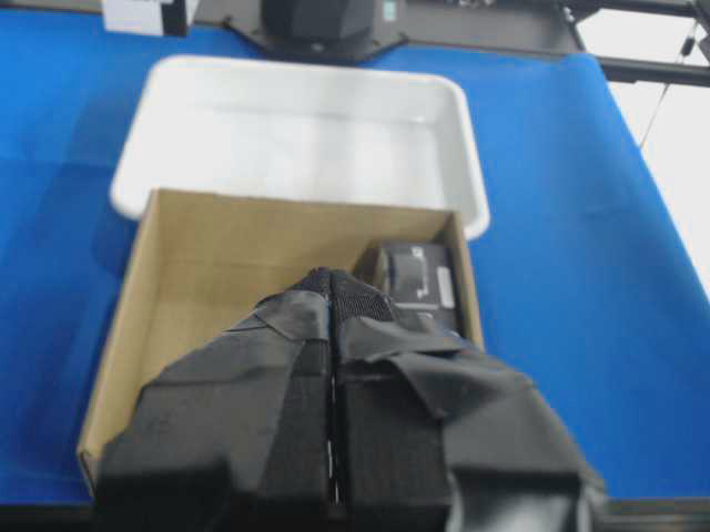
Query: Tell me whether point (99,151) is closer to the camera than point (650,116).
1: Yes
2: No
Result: 1
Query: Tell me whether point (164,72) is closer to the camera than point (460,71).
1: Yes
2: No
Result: 1
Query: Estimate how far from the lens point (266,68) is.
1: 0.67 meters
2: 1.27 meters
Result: 1
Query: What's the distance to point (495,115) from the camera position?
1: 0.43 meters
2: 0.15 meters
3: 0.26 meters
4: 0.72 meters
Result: 4
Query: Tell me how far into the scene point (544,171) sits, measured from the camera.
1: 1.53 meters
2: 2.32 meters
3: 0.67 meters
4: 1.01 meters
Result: 3
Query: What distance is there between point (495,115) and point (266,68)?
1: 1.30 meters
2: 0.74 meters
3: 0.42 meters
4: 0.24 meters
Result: 4
